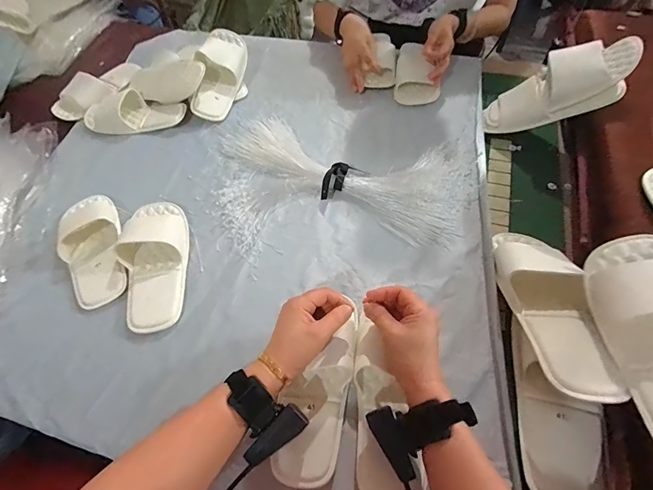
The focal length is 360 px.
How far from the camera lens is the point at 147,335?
20.38 inches

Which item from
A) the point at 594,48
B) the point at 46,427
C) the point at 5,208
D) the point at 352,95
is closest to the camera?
the point at 46,427

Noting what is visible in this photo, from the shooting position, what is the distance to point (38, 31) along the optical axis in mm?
1002

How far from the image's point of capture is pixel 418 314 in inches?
15.86

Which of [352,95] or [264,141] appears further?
[352,95]

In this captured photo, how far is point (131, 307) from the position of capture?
1.750 ft

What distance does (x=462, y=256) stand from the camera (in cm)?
56.2

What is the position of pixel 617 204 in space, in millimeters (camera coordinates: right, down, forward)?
(395, -54, 491)

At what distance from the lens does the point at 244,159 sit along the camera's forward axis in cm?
70.3

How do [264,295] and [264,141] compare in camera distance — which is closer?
[264,295]

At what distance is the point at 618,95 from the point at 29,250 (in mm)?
1011

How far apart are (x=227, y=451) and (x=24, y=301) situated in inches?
17.00

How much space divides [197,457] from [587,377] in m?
0.410

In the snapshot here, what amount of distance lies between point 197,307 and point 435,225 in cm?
39.4

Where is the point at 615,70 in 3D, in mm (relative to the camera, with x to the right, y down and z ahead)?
(452, -272, 565)

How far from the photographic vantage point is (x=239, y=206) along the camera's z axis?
0.634 m

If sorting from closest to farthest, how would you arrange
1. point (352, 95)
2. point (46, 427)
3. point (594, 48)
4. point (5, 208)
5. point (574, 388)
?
point (574, 388) → point (46, 427) → point (594, 48) → point (5, 208) → point (352, 95)

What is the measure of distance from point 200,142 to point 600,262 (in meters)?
0.706

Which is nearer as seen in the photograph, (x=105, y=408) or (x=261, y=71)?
(x=105, y=408)

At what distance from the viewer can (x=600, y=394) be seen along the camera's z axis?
37.0 cm

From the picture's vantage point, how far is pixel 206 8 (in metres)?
1.391

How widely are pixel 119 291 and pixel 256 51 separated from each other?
27.42 inches

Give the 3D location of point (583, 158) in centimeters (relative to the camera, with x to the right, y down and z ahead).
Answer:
(40.7, -13.8, 57.3)
